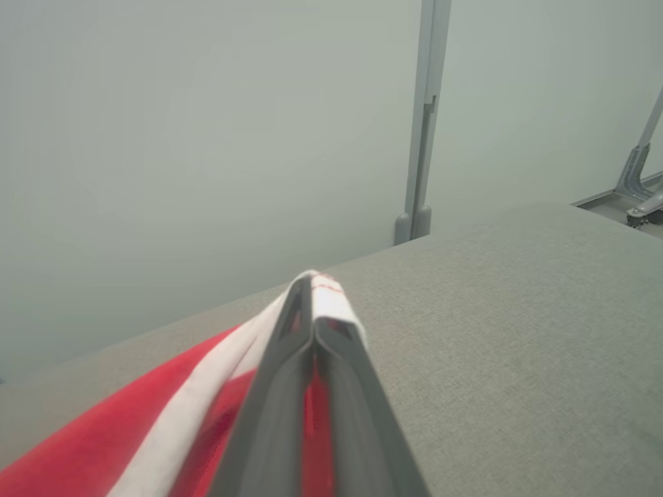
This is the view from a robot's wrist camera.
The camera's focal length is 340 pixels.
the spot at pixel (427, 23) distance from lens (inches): 26
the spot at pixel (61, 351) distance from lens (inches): 25
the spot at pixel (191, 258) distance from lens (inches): 27
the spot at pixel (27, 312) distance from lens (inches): 22
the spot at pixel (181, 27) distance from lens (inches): 19
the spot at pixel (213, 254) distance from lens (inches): 27
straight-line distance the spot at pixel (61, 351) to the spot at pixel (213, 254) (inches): 14
